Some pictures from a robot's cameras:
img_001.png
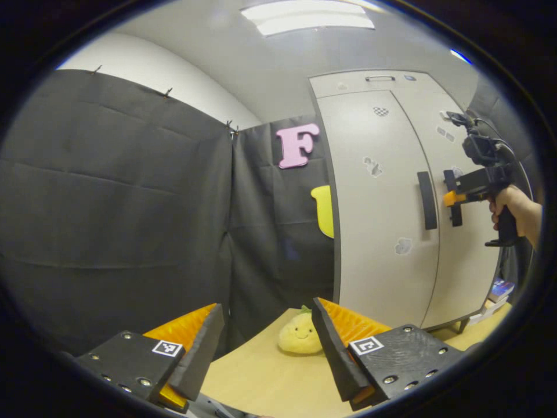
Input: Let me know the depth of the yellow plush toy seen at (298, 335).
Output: around 419 mm
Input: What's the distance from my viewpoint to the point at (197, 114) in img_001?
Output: around 751 mm
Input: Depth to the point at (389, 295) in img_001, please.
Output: around 294 mm
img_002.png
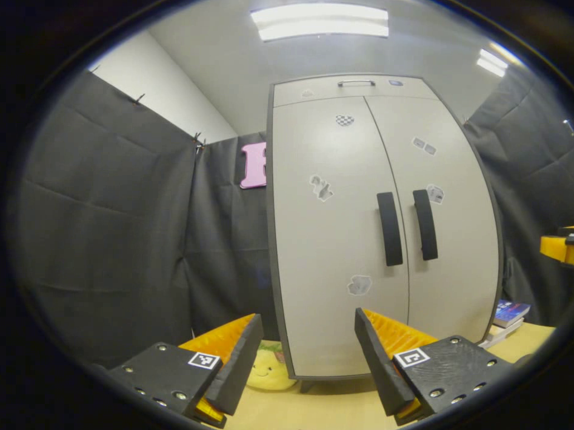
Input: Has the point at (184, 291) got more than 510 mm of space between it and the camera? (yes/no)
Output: yes
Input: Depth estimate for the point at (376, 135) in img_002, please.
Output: around 314 mm
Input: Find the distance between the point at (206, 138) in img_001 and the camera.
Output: around 819 mm
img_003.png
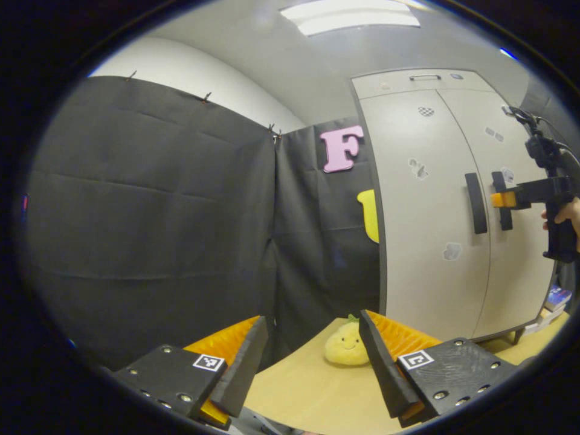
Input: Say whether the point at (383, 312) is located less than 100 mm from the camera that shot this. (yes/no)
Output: no
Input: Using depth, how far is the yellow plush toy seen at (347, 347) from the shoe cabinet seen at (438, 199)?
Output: around 485 mm
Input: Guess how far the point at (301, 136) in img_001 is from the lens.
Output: around 896 mm
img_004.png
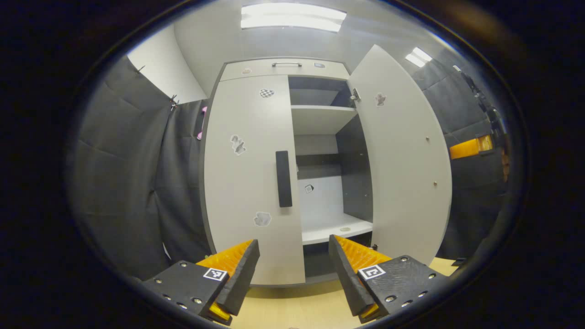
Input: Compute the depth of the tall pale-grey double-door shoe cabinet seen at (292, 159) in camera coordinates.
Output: around 301 mm
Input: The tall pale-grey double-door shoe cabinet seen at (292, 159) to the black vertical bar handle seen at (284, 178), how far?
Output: around 56 mm
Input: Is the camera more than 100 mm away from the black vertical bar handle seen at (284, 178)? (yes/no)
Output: yes
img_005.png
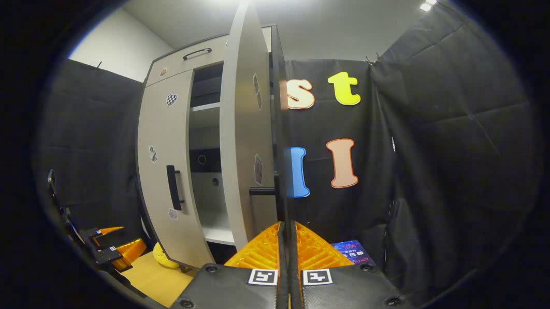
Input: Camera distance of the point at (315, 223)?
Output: around 885 mm
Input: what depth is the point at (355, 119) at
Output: around 881 mm
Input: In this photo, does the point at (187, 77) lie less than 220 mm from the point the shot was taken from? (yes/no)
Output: no
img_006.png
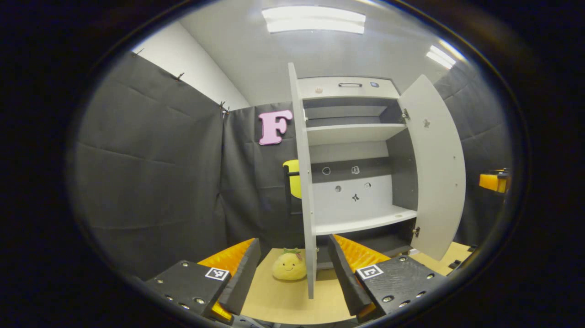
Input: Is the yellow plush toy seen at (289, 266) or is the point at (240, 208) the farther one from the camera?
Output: the point at (240, 208)
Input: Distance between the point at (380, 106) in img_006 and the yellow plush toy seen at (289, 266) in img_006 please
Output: around 895 mm
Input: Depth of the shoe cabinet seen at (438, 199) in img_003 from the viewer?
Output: around 279 mm
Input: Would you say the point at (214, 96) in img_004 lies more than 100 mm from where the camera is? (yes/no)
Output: yes
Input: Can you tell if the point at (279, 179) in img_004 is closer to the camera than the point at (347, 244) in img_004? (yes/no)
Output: no
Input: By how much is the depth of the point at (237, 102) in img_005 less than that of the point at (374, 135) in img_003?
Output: 219 mm
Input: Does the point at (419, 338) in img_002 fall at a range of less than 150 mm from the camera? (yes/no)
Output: yes
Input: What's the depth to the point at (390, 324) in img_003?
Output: around 97 mm
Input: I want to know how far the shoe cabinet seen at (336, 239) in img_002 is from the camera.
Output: around 301 mm
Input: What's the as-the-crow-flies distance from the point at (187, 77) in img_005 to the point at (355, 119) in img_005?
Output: around 886 mm
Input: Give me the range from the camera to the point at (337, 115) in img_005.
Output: around 900 mm
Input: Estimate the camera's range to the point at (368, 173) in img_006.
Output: around 707 mm
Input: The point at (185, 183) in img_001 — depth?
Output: around 682 mm
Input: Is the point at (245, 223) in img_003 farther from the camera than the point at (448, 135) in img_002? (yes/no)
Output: yes
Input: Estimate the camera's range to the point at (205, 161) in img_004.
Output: around 296 mm
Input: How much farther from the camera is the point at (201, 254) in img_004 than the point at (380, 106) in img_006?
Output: 99 mm
